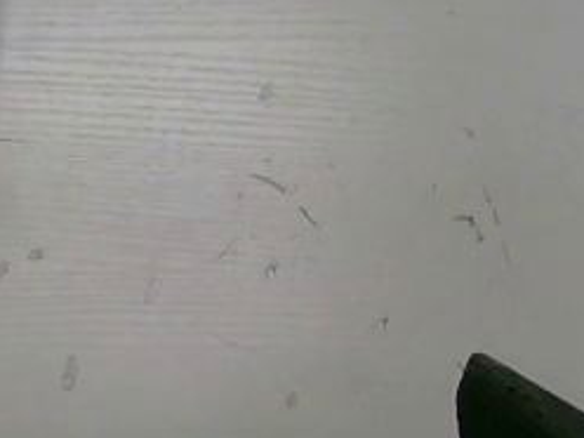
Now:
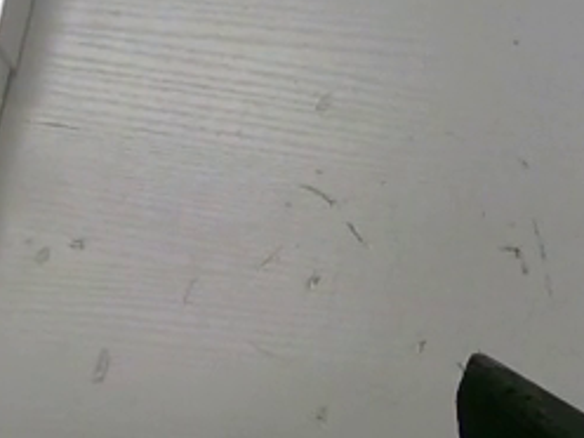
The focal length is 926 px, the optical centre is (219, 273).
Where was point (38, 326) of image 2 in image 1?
[4, 339]
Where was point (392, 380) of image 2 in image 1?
[358, 359]
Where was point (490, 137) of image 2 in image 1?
[434, 110]
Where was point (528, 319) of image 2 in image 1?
[488, 286]
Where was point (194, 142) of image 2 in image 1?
[140, 143]
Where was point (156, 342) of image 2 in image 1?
[121, 345]
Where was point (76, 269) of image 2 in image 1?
[36, 280]
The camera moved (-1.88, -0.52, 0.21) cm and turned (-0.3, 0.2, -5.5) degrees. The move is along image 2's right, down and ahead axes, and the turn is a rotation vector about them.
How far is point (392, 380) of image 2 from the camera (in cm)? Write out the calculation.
Same point in image 1: (358, 359)
Lens distortion: small
Corrected for the turn = (358, 359) rotated by (0.3, -0.2, 5.5) degrees = (346, 367)
Parallax in x = 346 - 392 = -46 px
Pixels from centre = 346 - 219 = 127 px
Depth = (focal length · move right - pixels from centre · move ahead) / parallax = (926 · (-1.88) - 127 · 0.21) / (-46) = (-1740.88 - 26.67) / (-46) = -1767.55 / (-46) = 38.4 cm
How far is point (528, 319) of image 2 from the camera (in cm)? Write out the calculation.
Same point in image 1: (488, 286)
Lens distortion: small
Corrected for the turn = (488, 286) rotated by (0.3, -0.2, 5.5) degrees = (482, 307)
Parallax in x = 482 - 528 = -46 px
Pixels from centre = 482 - 219 = 263 px
Depth = (focal length · move right - pixels from centre · move ahead) / parallax = (926 · (-1.88) - 263 · 0.21) / (-46) = (-1740.88 - 55.23) / (-46) = -1796.11 / (-46) = 39.0 cm
